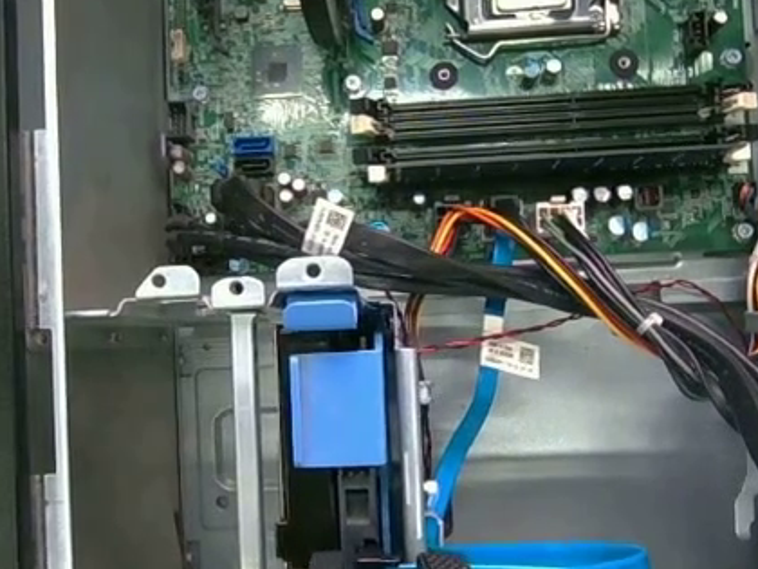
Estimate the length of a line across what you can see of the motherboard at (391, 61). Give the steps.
Actual size ≈ 24.4 cm
Edges: (168, 61), (748, 61)
Size in pixels = 748 - 168 = 580 px
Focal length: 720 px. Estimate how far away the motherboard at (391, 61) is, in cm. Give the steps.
Depth = focal length · actual size / size in pixels = 720 · 24.4 / 580 = 30.3 cm
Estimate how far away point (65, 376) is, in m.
0.160
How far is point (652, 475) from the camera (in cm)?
30.9
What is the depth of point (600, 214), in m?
0.295
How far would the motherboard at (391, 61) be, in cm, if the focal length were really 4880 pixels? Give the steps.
Depth = focal length · actual size / size in pixels = 4880 · 24.4 / 580 = 205.3 cm
